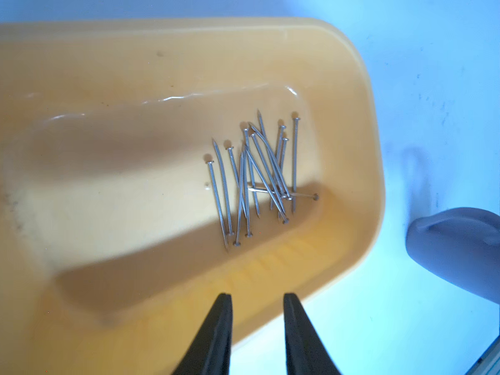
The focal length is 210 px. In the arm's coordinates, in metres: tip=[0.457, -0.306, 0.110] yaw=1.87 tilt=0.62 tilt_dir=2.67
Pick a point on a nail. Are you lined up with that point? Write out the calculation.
Nail: at (210, 163)
Where the gripper would land if lowered straight down: (214, 245)
Error right in the picture ~ -0.003 m
Error up in the picture ~ 0.063 m
Picture right, in the arm's axes = (cos(yaw), sin(yaw)) = (cos(1.87), sin(1.87)) = (-0.295, 0.956)
Picture up, in the arm's axes = (-sin(yaw), cos(yaw)) = (-0.956, -0.295)
Move = error right * picture right + error up * picture up = -0.003 * (-0.295, 0.956) + 0.063 * (-0.956, -0.295) = (-0.059, -0.021) m
Goal = tip + move = (0.457, -0.306) + (-0.059, -0.021) = (0.398, -0.327) m
Length of the move = sqrt((-0.059)**2 + (-0.021)**2) = 0.063 m
Lined up (within 0.02 m)? 0.063 >= 0.02, so no
